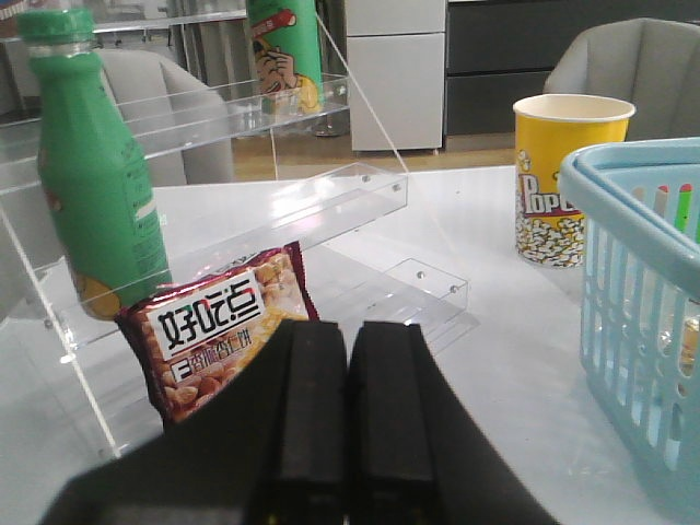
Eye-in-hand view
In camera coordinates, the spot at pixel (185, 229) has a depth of 77.4 cm.
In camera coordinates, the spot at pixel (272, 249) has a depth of 41.6 cm.
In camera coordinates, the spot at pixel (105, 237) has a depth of 35.5 cm.
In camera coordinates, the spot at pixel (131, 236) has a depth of 36.4 cm.
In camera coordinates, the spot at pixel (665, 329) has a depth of 31.9 cm.
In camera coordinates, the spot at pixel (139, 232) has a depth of 36.7 cm.
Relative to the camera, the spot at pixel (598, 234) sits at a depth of 37.4 cm.
